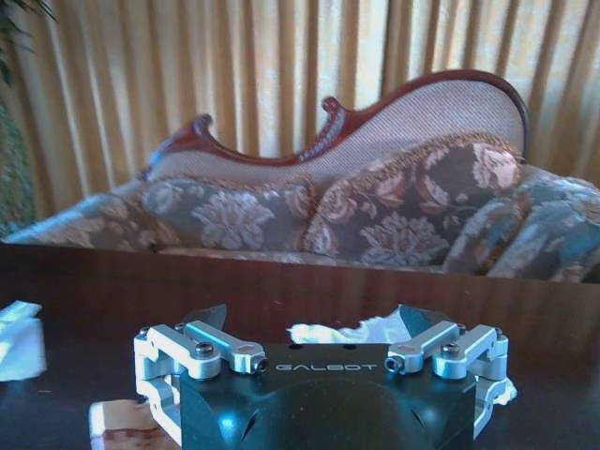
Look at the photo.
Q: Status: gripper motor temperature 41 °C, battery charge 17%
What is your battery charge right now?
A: 17%
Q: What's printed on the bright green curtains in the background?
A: The curtains are beige or gold, not bright green.
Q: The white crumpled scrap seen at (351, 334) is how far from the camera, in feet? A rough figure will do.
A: About 1 foot.
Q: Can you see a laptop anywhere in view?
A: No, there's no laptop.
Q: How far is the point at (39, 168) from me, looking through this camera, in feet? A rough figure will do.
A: About 8 feet.
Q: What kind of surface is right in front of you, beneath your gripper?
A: A dark, glossy tabletop
